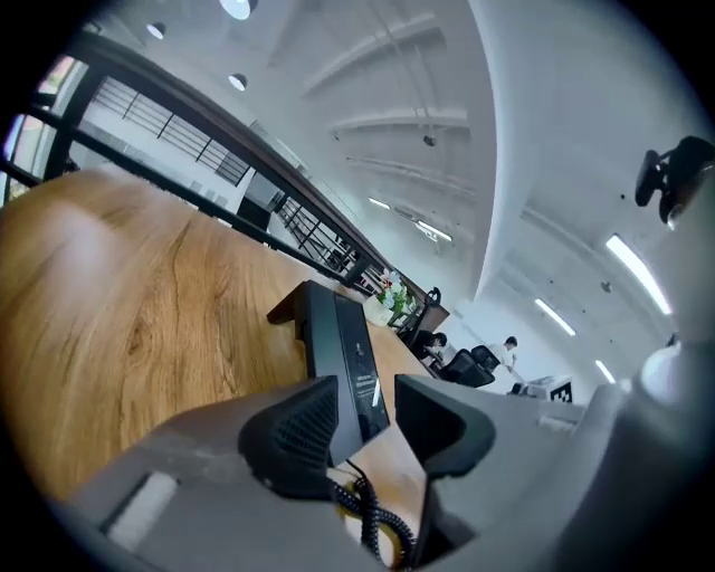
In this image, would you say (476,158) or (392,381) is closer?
(392,381)

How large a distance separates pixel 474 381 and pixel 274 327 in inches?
72.83

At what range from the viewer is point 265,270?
348 millimetres

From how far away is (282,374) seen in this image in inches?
7.06

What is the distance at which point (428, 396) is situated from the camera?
65 millimetres

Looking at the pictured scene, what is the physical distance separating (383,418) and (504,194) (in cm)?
212.3

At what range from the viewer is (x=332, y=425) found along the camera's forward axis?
8.4cm

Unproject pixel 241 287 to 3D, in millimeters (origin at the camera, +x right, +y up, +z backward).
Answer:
(-203, 3, -248)

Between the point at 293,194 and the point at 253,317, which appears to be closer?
the point at 253,317

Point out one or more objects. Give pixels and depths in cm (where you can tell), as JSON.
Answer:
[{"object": "cord", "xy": [363, 508]}, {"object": "handset", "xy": [317, 334], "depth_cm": 17.6}]

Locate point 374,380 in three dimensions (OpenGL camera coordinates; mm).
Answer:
(16, -129, -222)

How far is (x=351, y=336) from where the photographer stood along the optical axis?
226mm

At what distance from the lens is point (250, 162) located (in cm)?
36.0

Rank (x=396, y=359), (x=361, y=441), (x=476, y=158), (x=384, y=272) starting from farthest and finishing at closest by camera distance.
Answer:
(x=476, y=158) → (x=384, y=272) → (x=396, y=359) → (x=361, y=441)

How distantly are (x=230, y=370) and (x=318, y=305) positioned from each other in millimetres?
121

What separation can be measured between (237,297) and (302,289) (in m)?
0.122

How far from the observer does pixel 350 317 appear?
0.243 m

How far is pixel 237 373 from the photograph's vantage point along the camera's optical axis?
0.139 meters
